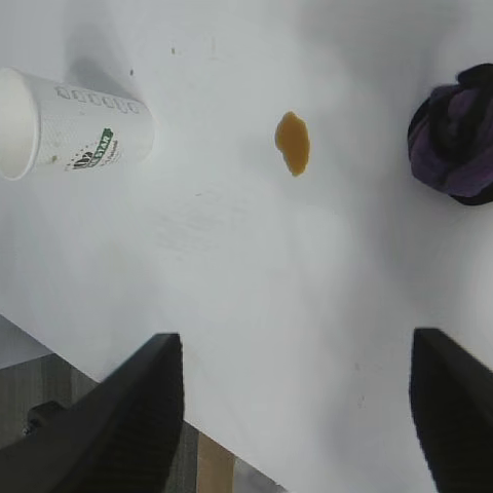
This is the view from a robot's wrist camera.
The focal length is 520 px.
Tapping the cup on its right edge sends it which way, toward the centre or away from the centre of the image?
away from the centre
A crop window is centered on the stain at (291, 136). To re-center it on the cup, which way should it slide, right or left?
left
